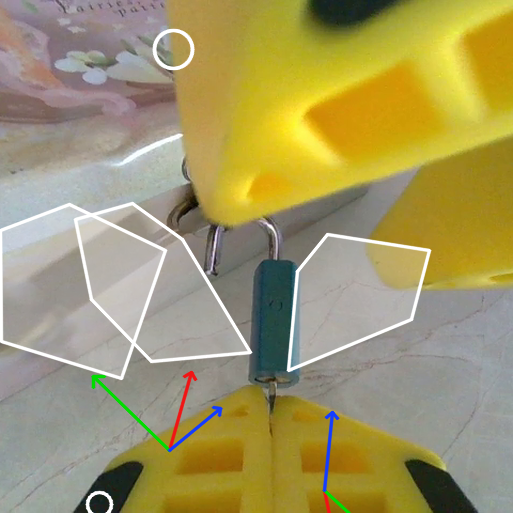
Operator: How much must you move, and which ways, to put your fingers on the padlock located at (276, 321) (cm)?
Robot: right: 0.1 cm, then up: 1.9 cm, then forward: 0.9 cm
